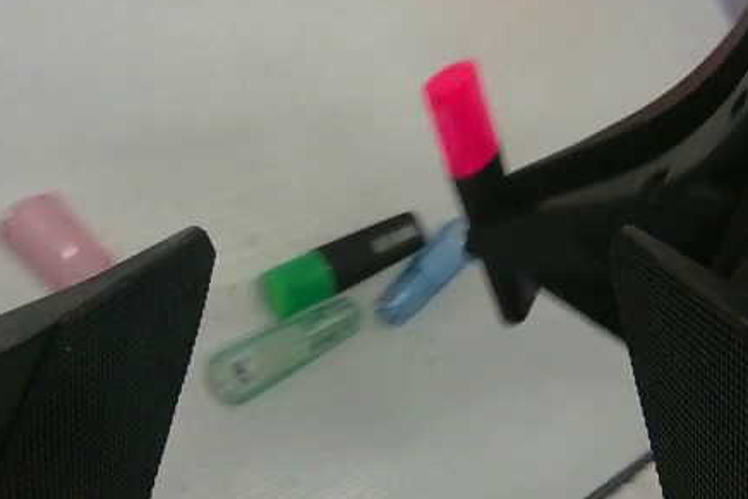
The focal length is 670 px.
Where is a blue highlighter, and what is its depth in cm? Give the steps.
Position in the image: (434, 266)
Endpoints: (412, 260), (441, 289)
Span in the image = √((441 − 412)² + (289 − 260)²) = 41 px
True span ≈ 2.4 cm
Distance from the camera = focal length × true span / span in the image = 670 × 2.4 / 41 = 39.2 cm
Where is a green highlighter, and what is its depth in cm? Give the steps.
Position in the image: (301, 283)
Endpoints: (332, 241), (352, 283)
Span in the image = √((352 − 332)² + (283 − 241)²) = 47 px
True span ≈ 2.5 cm
Distance from the camera = focal length × true span / span in the image = 670 × 2.5 / 47 = 35.6 cm
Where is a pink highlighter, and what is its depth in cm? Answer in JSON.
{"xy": [42, 228], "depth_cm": 29.7}
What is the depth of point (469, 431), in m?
0.39
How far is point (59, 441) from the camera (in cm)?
9.1
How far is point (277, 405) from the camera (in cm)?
33.4
